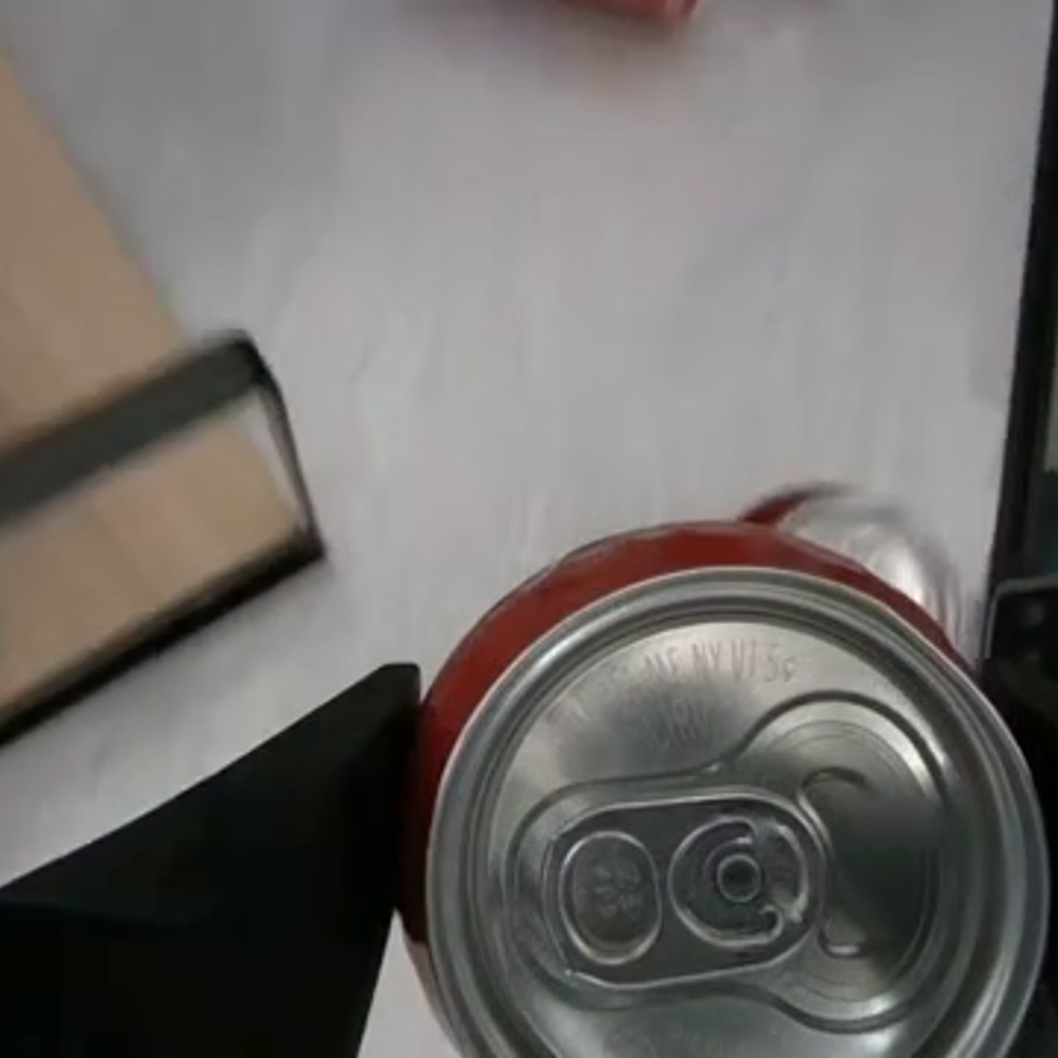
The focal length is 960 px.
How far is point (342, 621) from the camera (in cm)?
31.4
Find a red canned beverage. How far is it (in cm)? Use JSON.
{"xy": [727, 868], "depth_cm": 7.9}
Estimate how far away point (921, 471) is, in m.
0.371
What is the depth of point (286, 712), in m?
0.305
